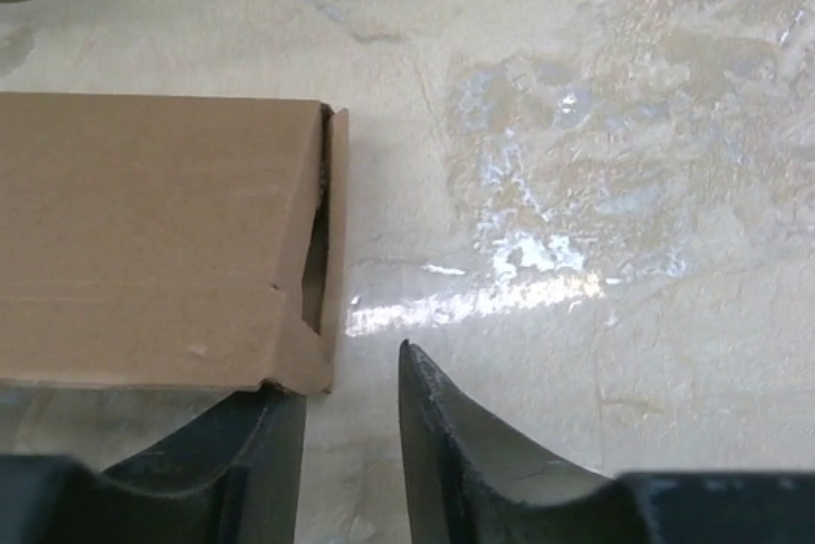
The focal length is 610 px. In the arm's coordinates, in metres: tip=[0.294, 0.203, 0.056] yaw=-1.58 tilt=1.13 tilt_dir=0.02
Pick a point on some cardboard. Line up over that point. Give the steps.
Cardboard: pixel (62, 241)
Spot straight below the gripper: (359, 376)
Gap right in the picture ≈ -0.060 m
Gap up in the picture ≈ 0.021 m
Picture right, in the arm's axes = (cos(yaw), sin(yaw)) = (cos(-1.58), sin(-1.58)) = (-0.009, -1.000)
Picture up, in the arm's axes = (-sin(yaw), cos(yaw)) = (1.000, -0.009)
Move = gap right * picture right + gap up * picture up = -0.060 * (-0.009, -1.000) + 0.021 * (1.000, -0.009) = (0.022, 0.060) m
Goal = tip + move = (0.294, 0.203) + (0.022, 0.060) = (0.316, 0.263) m
Length of the move = sqrt(0.022^2 + 0.060^2) = 0.064 m
Already lined up (within 0.02 m)? 0.064 >= 0.02, so no
